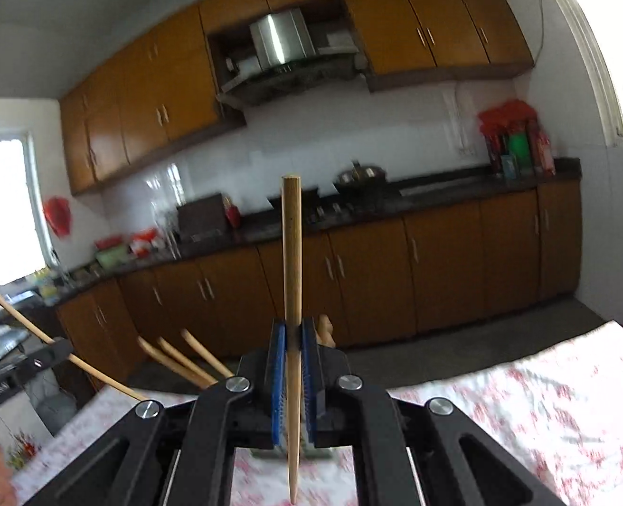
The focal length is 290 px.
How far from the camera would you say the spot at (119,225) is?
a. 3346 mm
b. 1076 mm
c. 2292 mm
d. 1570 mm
c. 2292 mm
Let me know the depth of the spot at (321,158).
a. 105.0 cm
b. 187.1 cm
b. 187.1 cm
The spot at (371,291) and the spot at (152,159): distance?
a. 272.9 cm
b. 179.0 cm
b. 179.0 cm
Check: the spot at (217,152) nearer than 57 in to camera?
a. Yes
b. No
b. No
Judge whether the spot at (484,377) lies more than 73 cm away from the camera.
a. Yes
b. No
b. No
